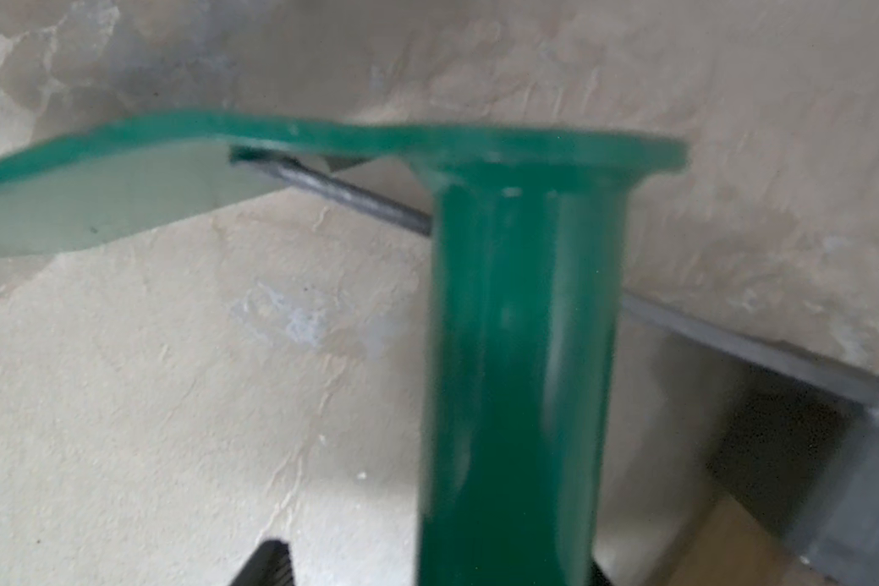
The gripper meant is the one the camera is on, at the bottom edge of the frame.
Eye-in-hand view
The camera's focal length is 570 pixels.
Compared with the fingertips, the small hoe at x=869, y=473 sits off to the side by 7.1 cm to the right.
In the pointing direction, the distance still to close between the jaws and the small hoe at x=869, y=473 is 0.5 cm.
